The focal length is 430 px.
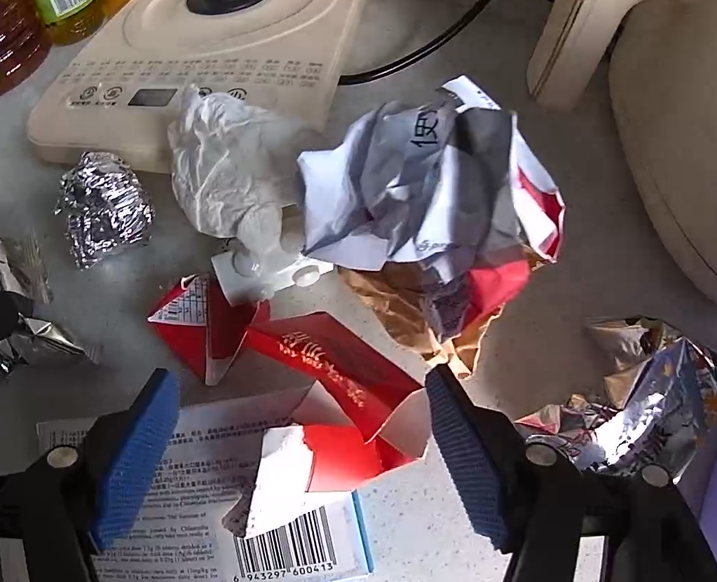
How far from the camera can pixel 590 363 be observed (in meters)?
0.16

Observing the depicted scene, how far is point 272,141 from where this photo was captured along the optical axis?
0.14m

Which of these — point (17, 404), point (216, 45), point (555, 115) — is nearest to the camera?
point (17, 404)

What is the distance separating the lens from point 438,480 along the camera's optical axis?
140 mm

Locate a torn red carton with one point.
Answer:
(336,388)

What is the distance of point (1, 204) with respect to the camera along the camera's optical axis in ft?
0.59

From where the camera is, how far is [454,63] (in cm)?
23.4

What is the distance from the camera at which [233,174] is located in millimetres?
132

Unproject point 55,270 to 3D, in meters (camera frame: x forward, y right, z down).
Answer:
(0.166, -0.141, -0.007)

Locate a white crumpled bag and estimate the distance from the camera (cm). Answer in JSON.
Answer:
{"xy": [231, 171], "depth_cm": 13.3}

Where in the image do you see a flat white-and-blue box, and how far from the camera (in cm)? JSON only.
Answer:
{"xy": [231, 521], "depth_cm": 11.0}

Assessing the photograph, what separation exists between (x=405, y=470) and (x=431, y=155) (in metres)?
0.10

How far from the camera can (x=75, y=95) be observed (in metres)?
0.18

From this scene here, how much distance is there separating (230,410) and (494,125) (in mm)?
108

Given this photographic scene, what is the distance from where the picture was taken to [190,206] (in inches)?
5.43

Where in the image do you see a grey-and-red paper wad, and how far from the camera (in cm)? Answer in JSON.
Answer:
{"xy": [434, 192], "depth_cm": 8.4}

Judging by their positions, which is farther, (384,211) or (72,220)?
(72,220)

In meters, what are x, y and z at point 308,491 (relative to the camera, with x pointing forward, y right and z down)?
(0.110, -0.012, 0.056)

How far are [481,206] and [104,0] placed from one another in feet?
1.15

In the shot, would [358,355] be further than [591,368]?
No

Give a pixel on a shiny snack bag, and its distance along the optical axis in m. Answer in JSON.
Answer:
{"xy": [631, 395], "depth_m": 0.118}

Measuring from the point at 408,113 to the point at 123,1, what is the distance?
310mm
